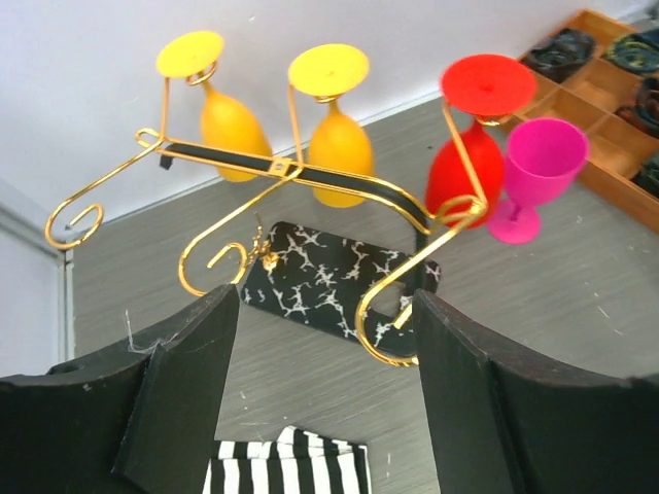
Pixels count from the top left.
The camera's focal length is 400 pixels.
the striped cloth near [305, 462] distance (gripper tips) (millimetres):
408
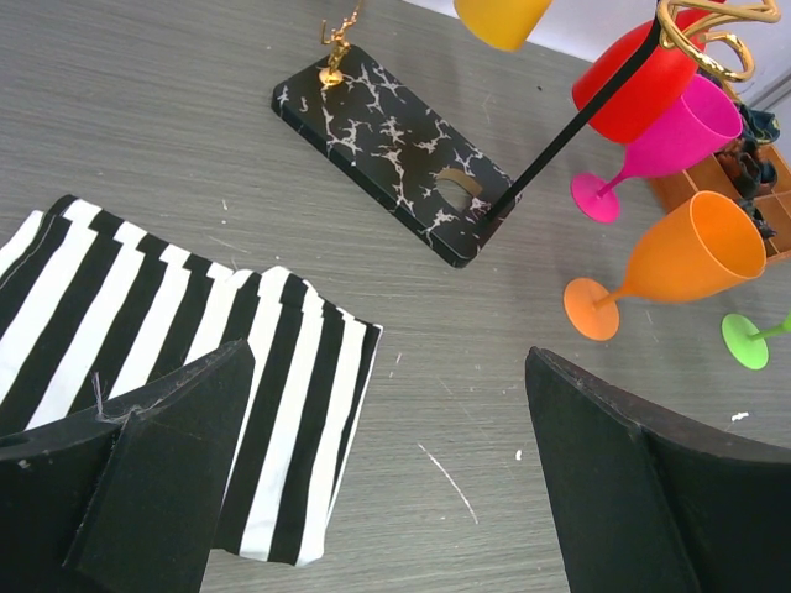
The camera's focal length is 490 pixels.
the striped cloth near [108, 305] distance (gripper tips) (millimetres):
290
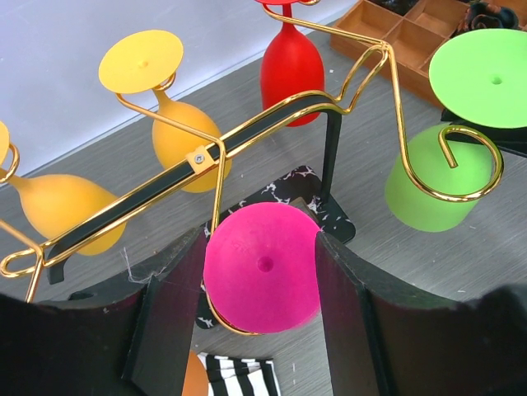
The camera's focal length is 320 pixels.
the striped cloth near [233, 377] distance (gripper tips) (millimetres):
345
